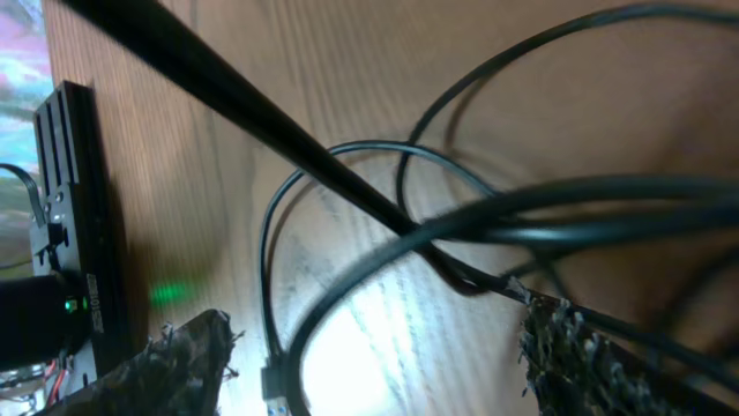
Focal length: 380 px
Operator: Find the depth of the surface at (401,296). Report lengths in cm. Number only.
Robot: 18.8
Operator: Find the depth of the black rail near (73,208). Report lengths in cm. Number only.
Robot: 29.1
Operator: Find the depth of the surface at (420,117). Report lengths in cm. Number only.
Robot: 19.1
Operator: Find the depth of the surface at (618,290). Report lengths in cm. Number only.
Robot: 14.6
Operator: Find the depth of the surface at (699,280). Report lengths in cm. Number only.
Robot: 13.5
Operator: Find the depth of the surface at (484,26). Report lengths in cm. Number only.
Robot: 18.0
